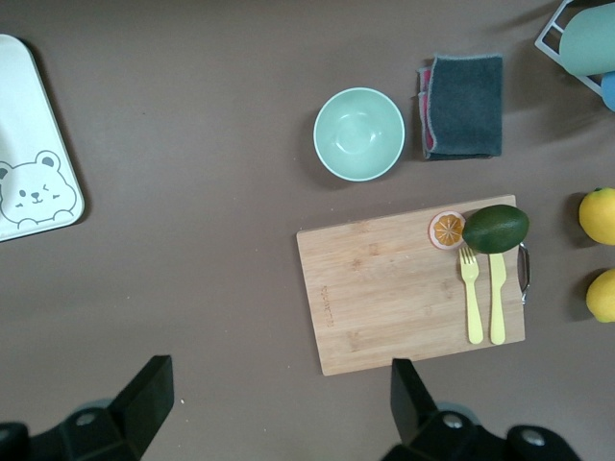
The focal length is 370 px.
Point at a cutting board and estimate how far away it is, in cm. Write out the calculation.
Pixel: (384, 288)
Edges: (404, 213), (430, 357)
Size in pixels = sqrt((430 - 404)^2 + (357 - 213)^2) = 146 px
True size ≈ 23.6 cm
Distance = focal length * true size / size in pixels = 370 * 23.6 / 146 = 59.8 cm
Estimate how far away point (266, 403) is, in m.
0.614
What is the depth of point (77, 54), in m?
0.514
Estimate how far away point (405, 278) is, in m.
0.565
